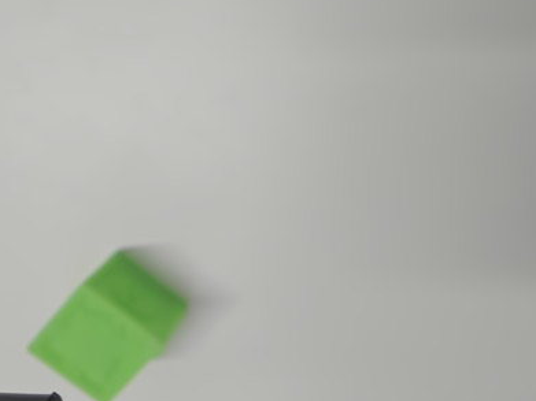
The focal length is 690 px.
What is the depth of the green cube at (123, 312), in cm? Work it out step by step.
Actual span ≈ 7.3 cm
Edge pixels: (70, 380), (153, 276)
Span in pixels = √((153 - 70)² + (380 - 276)²) = 133 px
Depth = focal length × actual span / span in pixels = 690 × 7.3 / 133 = 37.9 cm
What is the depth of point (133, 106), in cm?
39.2
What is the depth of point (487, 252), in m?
0.41
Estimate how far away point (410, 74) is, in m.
0.38
